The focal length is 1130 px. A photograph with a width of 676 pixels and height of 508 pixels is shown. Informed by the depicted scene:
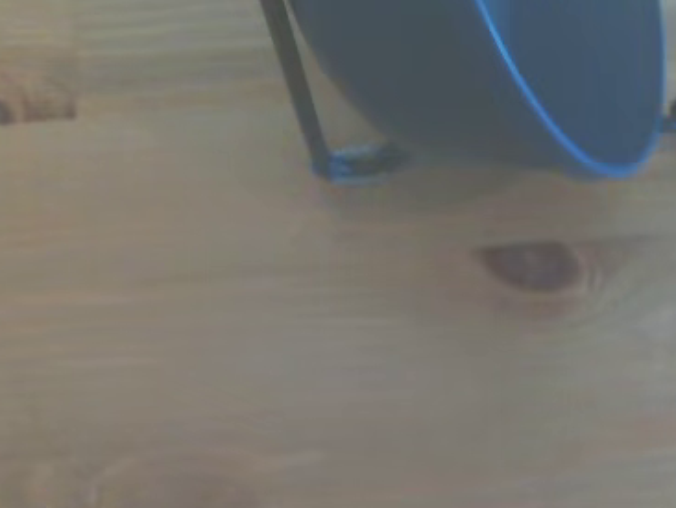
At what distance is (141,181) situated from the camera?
31.2cm

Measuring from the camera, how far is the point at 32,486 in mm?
296

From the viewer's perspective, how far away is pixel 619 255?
0.292 meters

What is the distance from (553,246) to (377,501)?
0.079m

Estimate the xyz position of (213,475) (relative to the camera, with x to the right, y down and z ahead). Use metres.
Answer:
(-0.031, 0.056, 0.291)

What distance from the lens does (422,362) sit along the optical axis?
29.2 cm

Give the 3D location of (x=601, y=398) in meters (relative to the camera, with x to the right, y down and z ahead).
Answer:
(0.066, 0.036, 0.285)

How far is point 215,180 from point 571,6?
4.15 inches

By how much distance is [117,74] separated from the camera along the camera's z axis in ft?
1.049

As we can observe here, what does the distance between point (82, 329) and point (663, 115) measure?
0.161 metres

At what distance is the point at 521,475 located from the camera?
0.927 ft

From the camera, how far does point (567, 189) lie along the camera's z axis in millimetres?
298

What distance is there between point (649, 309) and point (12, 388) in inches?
6.53

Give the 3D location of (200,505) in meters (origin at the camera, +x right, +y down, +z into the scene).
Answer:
(-0.034, 0.063, 0.290)

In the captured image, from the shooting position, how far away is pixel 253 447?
0.292m

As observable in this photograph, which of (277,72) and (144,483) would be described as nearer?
(144,483)

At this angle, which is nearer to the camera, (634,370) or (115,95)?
(634,370)

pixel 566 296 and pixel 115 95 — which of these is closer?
pixel 566 296

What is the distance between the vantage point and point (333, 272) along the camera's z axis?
0.984 ft

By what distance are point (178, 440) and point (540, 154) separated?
0.128 meters

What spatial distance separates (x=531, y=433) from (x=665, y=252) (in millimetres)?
59
